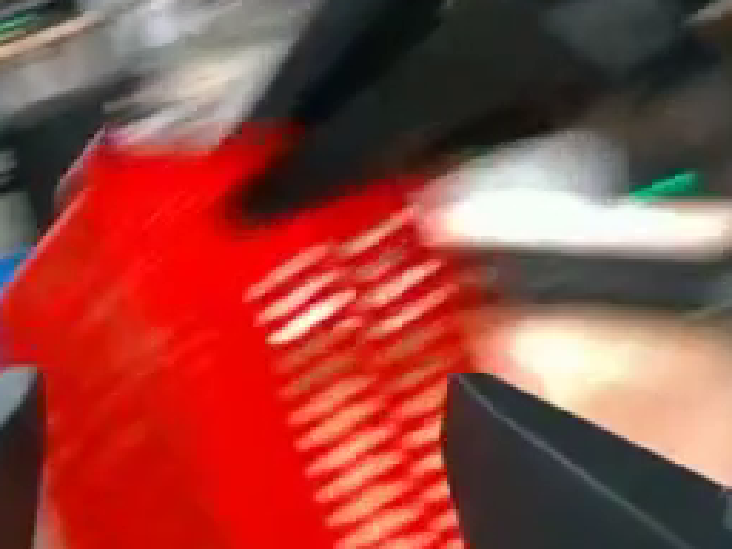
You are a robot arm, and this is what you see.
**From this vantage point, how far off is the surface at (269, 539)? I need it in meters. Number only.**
0.167

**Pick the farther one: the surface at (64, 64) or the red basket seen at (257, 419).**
surface at (64, 64)

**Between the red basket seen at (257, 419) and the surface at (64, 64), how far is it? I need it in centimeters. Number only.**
364.8

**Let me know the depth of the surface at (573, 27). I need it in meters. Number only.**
0.167

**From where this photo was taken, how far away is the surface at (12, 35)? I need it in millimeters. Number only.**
3375

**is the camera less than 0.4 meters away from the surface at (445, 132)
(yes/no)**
Yes

